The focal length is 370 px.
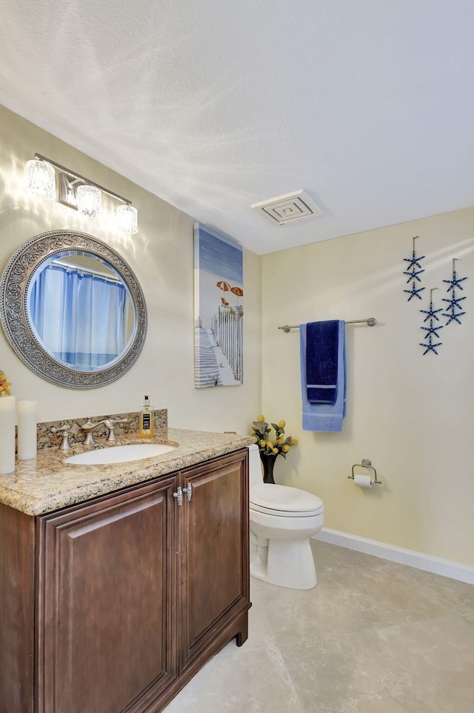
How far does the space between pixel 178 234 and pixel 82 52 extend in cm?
108

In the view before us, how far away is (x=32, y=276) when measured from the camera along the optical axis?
1.46 m

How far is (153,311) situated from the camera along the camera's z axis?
2053mm

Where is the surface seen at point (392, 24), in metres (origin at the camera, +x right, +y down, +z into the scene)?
(0.47, -1.01, 1.11)

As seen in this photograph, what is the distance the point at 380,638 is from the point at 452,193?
7.67 ft

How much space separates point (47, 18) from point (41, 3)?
5 cm

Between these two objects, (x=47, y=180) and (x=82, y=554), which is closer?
(x=82, y=554)

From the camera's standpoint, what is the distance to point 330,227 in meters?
2.55

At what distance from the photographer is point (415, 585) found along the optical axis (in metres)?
2.13

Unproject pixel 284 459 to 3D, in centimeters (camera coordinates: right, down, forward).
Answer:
(38, 83, 294)

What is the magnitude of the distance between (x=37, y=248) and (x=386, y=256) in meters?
2.15

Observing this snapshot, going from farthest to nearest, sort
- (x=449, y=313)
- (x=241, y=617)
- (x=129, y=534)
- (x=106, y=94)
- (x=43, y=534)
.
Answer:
(x=449, y=313), (x=241, y=617), (x=106, y=94), (x=129, y=534), (x=43, y=534)

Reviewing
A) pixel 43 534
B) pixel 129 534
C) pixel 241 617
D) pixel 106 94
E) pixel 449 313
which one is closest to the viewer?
pixel 43 534

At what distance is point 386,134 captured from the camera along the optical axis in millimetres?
1587

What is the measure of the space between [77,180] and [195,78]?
677mm

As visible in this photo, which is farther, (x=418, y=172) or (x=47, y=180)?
(x=418, y=172)

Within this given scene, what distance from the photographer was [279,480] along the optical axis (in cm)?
298

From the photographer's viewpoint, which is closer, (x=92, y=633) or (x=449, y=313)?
(x=92, y=633)

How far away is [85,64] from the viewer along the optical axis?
48.9 inches

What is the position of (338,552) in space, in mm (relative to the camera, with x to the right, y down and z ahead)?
(704, 1363, 2543)

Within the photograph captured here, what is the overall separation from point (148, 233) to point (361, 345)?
162 centimetres

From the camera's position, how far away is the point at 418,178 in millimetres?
1938

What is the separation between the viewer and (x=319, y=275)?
281cm
